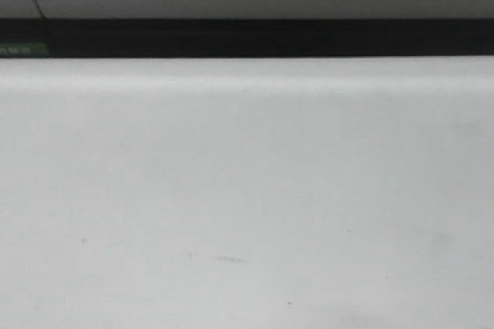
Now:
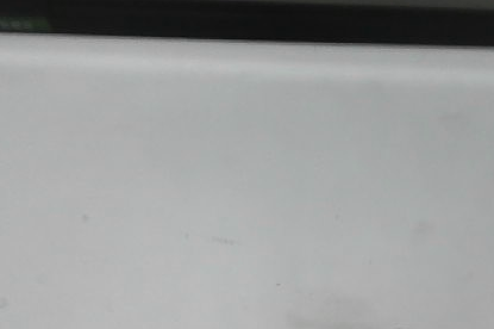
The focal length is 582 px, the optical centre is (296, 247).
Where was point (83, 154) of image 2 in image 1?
[82, 176]
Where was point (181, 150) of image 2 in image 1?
[182, 168]
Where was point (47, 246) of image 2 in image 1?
[44, 271]
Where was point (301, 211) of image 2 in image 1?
[308, 225]
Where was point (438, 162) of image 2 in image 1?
[450, 170]
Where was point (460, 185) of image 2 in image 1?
[474, 192]
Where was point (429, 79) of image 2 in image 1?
[436, 85]
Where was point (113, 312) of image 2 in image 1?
out of view
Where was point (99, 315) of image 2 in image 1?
out of view
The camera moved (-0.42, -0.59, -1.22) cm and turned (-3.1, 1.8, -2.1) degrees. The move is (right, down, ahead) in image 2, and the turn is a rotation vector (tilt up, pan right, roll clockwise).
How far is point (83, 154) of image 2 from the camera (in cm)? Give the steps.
Match in image 1: (82, 176)
Lens distortion: small
Without the rotation = (82, 176) rotated by (3.1, -1.8, 2.1) degrees = (62, 134)
Parallax in x = 62 - 83 = -21 px
Pixels from centre = 62 - 296 = -234 px
Depth = (focal length × move right - pixels from centre × move ahead) / parallax = (582 × (-0.42) - (-234) × (-1.22)) / (-21) = (-244.44 - 285.48) / (-21) = -529.92 / (-21) = 25.2 cm
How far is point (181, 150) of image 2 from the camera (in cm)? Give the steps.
Match in image 1: (182, 168)
Lens distortion: small
Without the rotation = (182, 168) rotated by (3.1, -1.8, 2.1) degrees = (165, 130)
Parallax in y = 130 - 150 = -20 px
Pixels from centre = 130 - 247 = -117 px
Depth = (focal length × move down - pixels from centre × move ahead) / parallax = (582 × (-0.59) - (-117) × (-1.22)) / (-20) = (-343.38 - 142.74) / (-20) = -486.12 / (-20) = 24.3 cm
